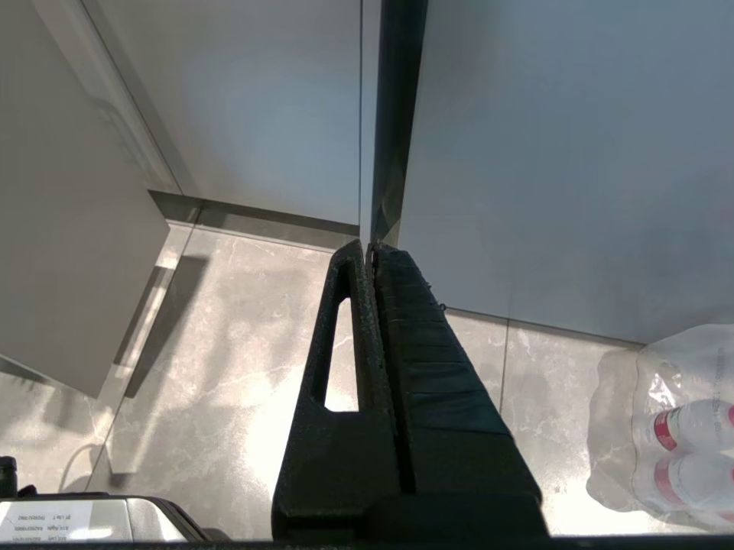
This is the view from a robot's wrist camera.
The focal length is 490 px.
How far into the scene is the spot at column 488, row 178, counting from the camera, in inches?
21.4
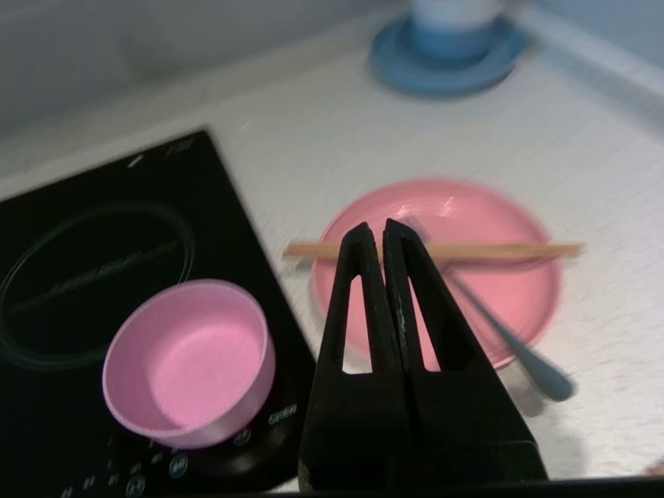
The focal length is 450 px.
How far into the scene is the spot at column 55, row 108, counting from the camera, in inches?
24.5
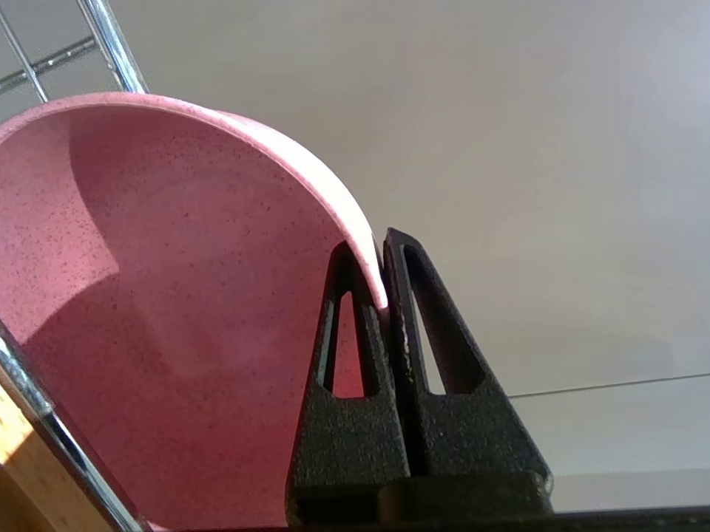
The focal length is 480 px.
How far into the scene is the spot at column 552, row 165, counting from the camera, in inches?
9.9
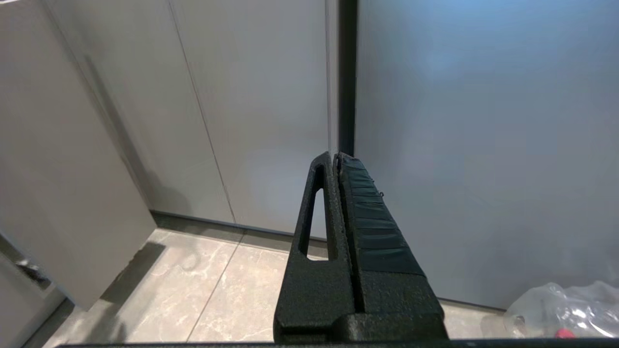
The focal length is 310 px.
How far into the scene is the spot at column 531, row 58, counting from the camera, in inches?
17.7
